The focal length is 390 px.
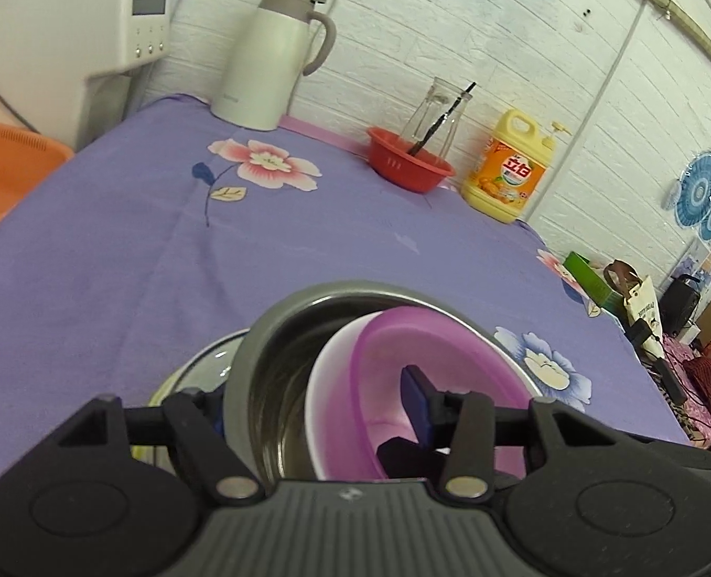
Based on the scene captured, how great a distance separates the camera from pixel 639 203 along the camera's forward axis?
3.220 feet

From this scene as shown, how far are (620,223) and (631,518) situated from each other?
1284mm

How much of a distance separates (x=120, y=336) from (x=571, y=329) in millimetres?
556

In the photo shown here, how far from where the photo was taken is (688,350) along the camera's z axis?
122.0cm

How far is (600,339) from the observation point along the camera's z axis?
53.9cm

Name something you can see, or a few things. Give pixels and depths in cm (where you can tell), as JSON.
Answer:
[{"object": "yellow detergent bottle", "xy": [509, 166], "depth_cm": 74.9}, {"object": "steel bowl", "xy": [284, 328], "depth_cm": 14.5}, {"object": "white thermos jug", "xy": [273, 55], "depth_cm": 54.7}, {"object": "red basket", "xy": [407, 166], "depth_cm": 65.0}, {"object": "purple bowl", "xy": [394, 359]}, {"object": "white bowl", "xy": [313, 402]}]

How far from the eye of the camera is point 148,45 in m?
0.49

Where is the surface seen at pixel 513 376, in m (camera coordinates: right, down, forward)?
(0.067, 0.038, 0.155)

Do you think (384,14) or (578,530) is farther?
(384,14)

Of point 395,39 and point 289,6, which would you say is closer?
point 289,6

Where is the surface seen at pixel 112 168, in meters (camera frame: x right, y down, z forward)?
(-0.253, -0.123, 0.336)

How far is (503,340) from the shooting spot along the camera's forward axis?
39.9 centimetres

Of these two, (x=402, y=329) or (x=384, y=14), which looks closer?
(x=402, y=329)

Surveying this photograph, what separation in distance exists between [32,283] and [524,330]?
1.600ft

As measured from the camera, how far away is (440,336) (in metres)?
0.16

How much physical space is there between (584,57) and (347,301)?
0.96m

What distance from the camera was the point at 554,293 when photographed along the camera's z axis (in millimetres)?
602

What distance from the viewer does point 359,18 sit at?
0.63 m
